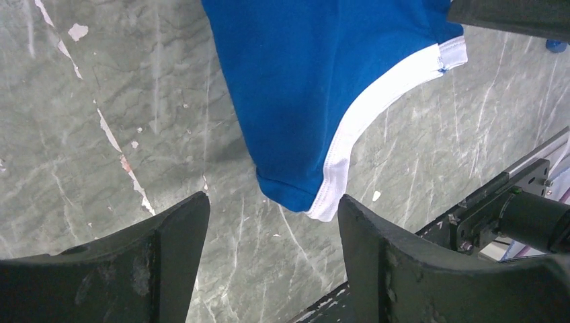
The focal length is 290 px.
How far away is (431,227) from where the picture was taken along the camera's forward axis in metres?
0.326

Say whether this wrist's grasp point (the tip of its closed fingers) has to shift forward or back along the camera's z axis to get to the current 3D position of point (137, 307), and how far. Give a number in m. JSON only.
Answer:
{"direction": "back", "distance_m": 0.072}

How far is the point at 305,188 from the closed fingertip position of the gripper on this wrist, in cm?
3.9

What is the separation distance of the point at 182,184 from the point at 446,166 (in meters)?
0.269

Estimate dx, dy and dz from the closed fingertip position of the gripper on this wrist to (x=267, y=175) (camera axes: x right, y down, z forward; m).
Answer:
(-0.005, -0.009, 0.042)

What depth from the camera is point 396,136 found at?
260 mm

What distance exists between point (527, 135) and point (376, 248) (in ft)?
1.346

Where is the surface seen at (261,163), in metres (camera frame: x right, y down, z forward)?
(-0.015, 0.000, 0.189)

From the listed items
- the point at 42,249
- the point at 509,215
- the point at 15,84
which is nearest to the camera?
the point at 15,84

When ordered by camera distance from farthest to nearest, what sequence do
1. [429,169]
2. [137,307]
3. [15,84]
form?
[429,169] > [15,84] > [137,307]

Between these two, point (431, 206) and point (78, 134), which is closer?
point (78, 134)

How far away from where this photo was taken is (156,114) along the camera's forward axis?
165 mm

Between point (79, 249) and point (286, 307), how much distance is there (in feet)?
0.696

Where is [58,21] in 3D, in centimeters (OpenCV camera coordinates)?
(-10.6, -6.7, 13.5)

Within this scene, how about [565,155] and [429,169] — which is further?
[565,155]

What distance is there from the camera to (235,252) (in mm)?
214

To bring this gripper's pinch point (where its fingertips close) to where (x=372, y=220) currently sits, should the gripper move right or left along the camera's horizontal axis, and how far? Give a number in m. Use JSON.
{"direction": "right", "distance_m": 0.038}

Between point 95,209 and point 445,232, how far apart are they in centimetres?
35.1

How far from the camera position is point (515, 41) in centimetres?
30.7

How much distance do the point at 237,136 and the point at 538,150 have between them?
1.421ft

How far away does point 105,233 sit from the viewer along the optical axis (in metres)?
0.169

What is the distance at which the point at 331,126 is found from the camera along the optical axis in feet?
0.666

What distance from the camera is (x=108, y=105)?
6.04 inches

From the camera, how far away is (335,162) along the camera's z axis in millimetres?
202

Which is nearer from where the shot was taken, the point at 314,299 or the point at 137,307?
the point at 137,307

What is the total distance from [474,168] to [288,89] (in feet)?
0.912

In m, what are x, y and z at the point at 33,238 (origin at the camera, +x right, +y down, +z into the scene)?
(-0.134, 0.040, 0.153)
